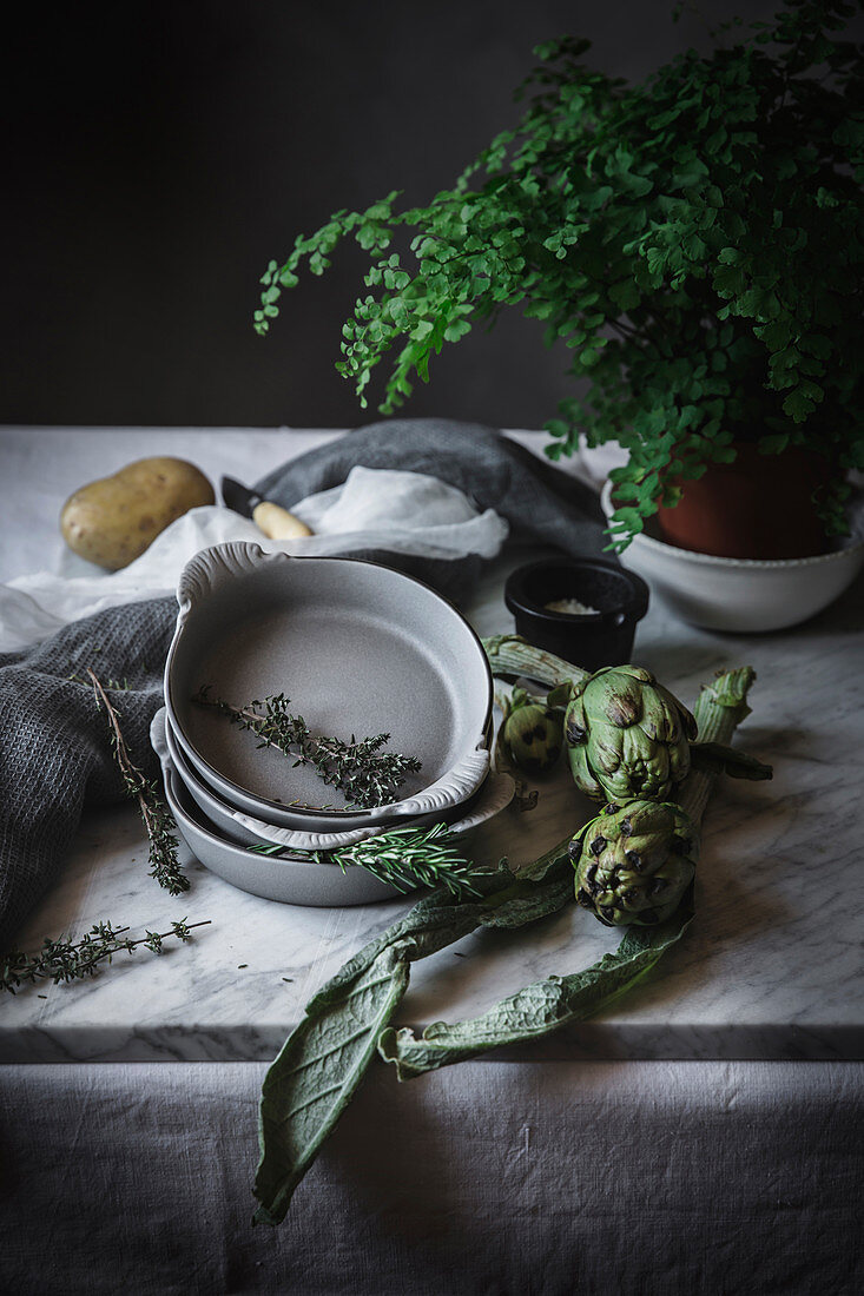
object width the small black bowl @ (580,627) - 0.077 m
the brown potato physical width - 0.053 m
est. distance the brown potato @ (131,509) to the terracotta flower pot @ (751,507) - 0.423 m
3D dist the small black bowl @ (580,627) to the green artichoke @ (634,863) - 0.199 m
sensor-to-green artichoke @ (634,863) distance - 0.696 m
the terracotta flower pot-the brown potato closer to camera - the terracotta flower pot
